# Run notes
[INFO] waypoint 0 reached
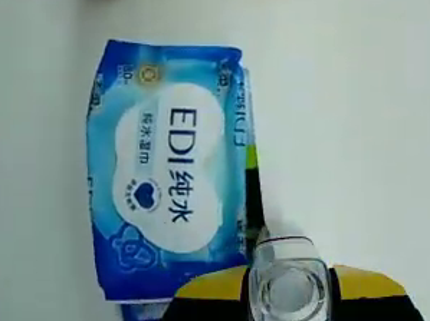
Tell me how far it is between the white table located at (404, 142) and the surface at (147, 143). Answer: I get 0.212 m.
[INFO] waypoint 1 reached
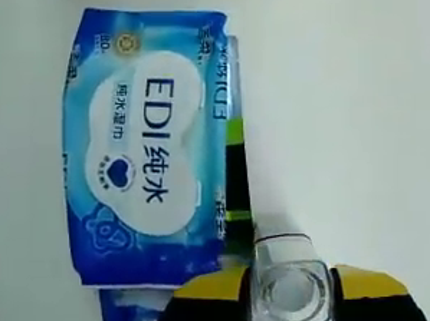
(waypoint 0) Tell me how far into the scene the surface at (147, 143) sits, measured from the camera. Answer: I'd say 0.196 m.
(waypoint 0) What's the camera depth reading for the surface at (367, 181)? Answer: 0.227 m.
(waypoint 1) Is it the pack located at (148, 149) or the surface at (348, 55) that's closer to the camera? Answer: The closer one is the pack located at (148, 149).
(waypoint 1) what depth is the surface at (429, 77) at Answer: About 0.203 m.
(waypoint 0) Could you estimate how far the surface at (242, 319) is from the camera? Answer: Roughly 0.079 m from the viewpoint.
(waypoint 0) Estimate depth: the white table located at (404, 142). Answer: The camera is 0.228 m from the white table located at (404, 142).
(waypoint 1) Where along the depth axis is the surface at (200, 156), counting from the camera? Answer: Close to 0.177 m.
